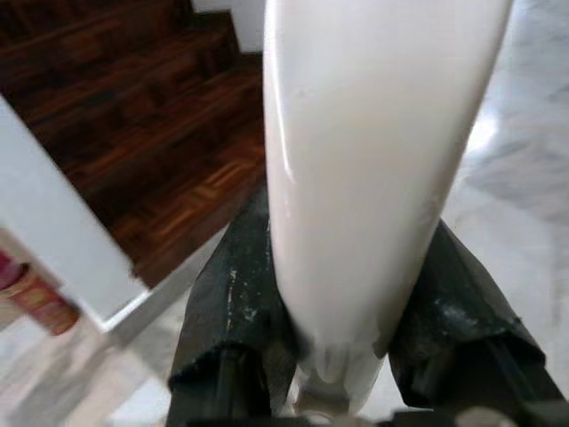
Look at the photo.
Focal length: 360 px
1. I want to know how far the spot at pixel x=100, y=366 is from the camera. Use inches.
38.3 inches
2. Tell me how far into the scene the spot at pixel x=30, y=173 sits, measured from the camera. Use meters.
0.779 meters
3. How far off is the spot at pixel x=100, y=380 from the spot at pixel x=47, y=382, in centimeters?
17.3 centimeters
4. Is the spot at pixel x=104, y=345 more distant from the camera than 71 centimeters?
yep
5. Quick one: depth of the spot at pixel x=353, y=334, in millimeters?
61 millimeters
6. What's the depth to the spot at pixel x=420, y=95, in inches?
2.4 inches
